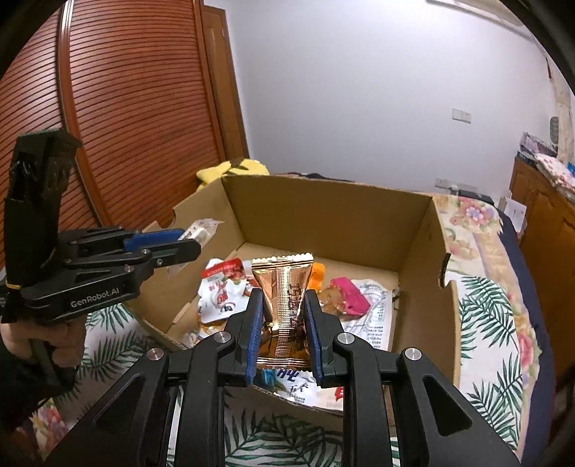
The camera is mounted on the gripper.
Input: What distance separates pixel (272, 347) from the camera?
Output: ~0.102 m
Input: Compute the depth of pixel (278, 360) in camera coordinates.
Output: ~0.099 m
Input: Check if pixel (452, 229) is closer to camera than pixel (402, 187). Yes or no?
Output: yes
Input: Figure out whether pixel (404, 267) or pixel (441, 137) is nearer the camera.
Output: pixel (404, 267)
Input: How far does the camera sit from pixel (266, 300)?
Output: ~0.114 m
